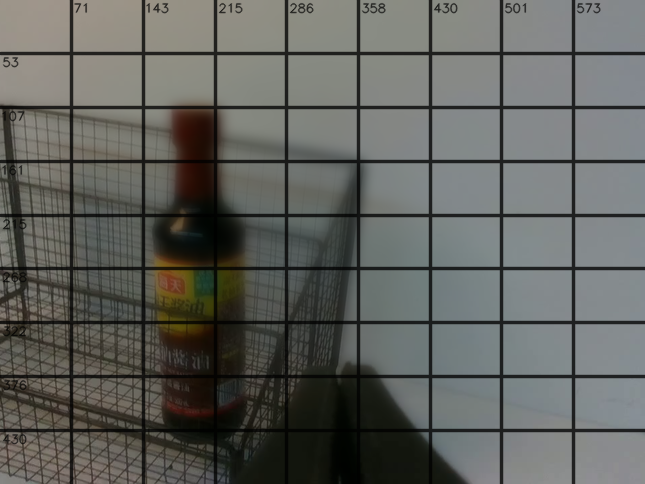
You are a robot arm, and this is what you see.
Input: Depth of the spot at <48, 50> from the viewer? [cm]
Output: 62.2cm
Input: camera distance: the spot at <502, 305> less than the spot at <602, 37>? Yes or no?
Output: no
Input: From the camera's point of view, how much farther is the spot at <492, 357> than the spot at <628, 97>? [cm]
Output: 11.5cm
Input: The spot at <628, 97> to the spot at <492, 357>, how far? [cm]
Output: 27.1cm
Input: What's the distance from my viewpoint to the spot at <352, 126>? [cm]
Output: 56.7cm
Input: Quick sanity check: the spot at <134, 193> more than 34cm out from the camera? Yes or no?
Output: yes
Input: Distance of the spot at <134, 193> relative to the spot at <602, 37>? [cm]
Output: 46.5cm
